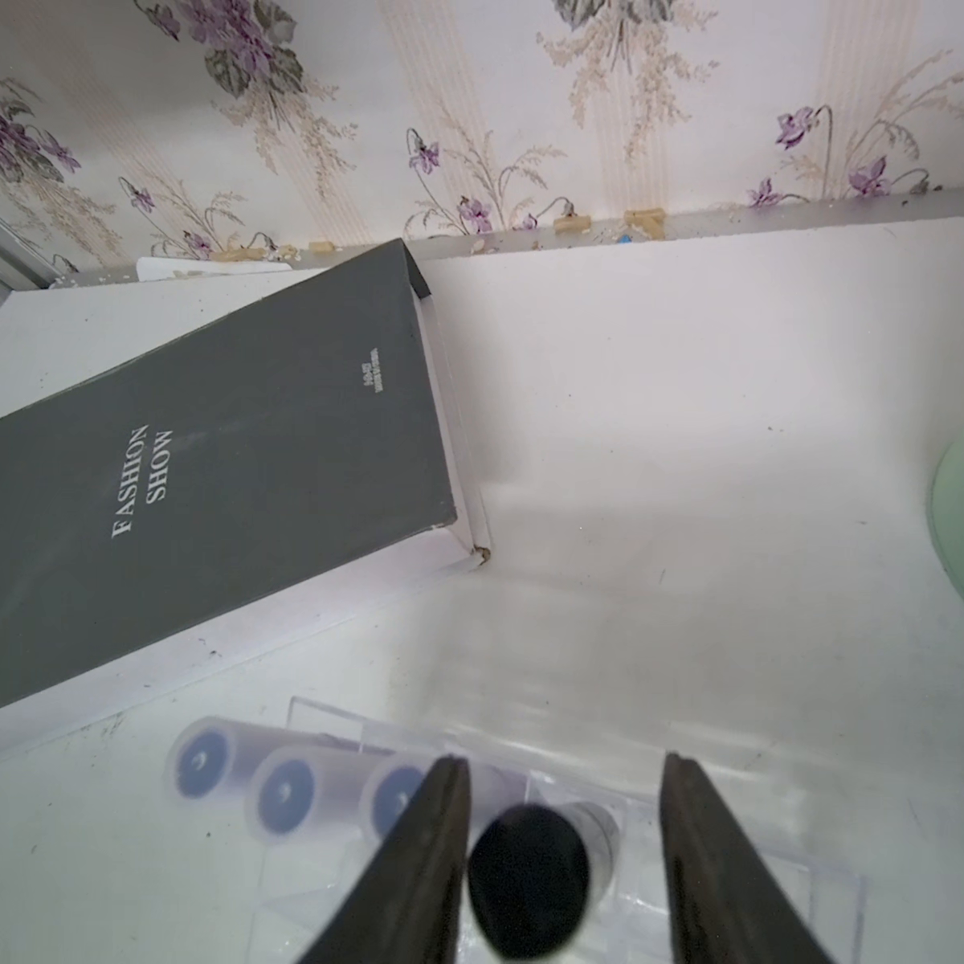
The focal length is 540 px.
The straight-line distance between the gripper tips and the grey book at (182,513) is 0.219 m.
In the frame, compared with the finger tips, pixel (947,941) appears lower.
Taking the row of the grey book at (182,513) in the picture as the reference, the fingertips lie below it.
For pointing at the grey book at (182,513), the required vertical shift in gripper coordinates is down.
